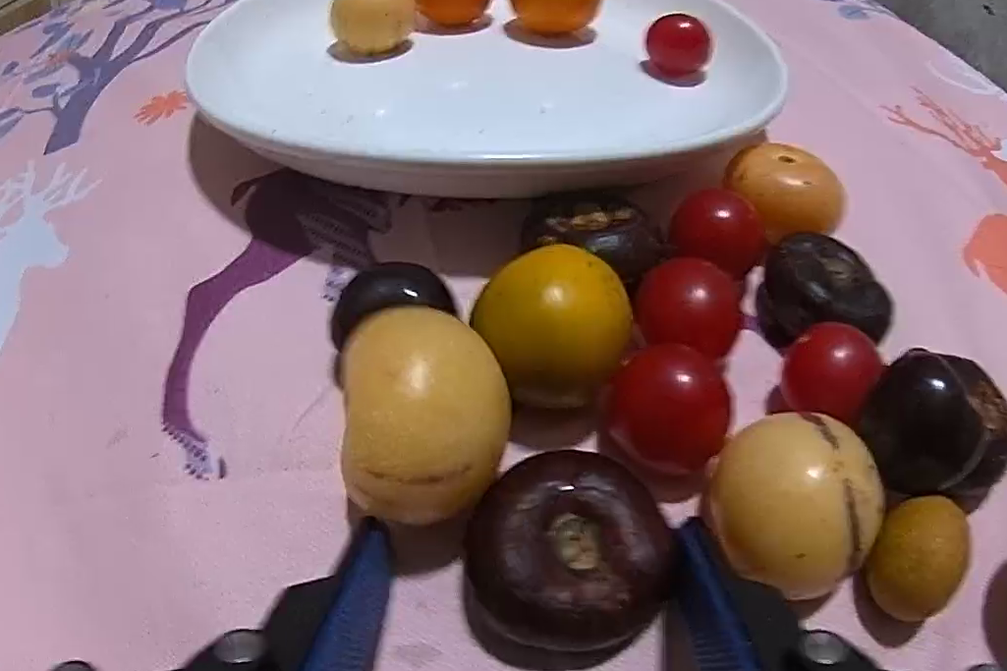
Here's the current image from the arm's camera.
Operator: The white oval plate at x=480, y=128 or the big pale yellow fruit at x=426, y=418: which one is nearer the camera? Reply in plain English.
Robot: Between the white oval plate at x=480, y=128 and the big pale yellow fruit at x=426, y=418, the one more in the foreground is the big pale yellow fruit.
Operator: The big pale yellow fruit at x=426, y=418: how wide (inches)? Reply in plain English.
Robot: The big pale yellow fruit at x=426, y=418 is approximately 1.2 inches in width.
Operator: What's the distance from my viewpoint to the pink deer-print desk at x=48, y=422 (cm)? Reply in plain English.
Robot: The pink deer-print desk at x=48, y=422 is at a depth of 13.3 centimeters.
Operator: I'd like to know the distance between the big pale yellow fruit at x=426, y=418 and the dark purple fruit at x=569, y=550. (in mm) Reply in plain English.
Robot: As the crow flies, the big pale yellow fruit at x=426, y=418 to the dark purple fruit at x=569, y=550 is 35 millimeters.
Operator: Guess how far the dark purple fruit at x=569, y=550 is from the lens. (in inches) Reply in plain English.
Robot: Relative to the camera, the dark purple fruit at x=569, y=550 sits at a depth of 4.2 inches.
